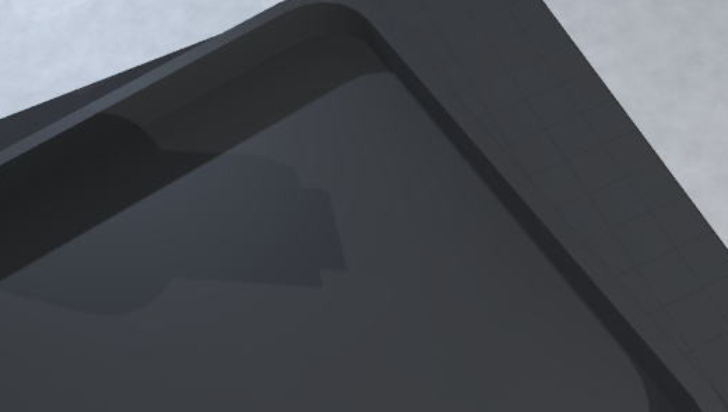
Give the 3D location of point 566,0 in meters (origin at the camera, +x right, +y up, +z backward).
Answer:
(0.505, 0.510, -1.511)

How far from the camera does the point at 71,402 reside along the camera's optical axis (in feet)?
0.87

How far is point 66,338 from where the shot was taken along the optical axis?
279 millimetres

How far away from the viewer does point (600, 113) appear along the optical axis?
0.946 feet

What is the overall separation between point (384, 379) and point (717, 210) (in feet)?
3.92

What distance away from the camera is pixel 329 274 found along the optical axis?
10.68 inches

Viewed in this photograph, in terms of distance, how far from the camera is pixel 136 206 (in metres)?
0.30

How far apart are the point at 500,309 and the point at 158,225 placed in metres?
0.16

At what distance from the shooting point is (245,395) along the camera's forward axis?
25.4 centimetres

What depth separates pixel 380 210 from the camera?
281 mm

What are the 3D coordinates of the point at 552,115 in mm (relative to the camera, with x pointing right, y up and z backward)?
(91, 44, -292)

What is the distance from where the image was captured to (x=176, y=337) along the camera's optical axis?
27.0cm

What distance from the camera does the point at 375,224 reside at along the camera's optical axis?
27.9 centimetres

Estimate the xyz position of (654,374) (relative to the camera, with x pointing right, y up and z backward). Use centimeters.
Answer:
(10.9, -6.3, -22.3)
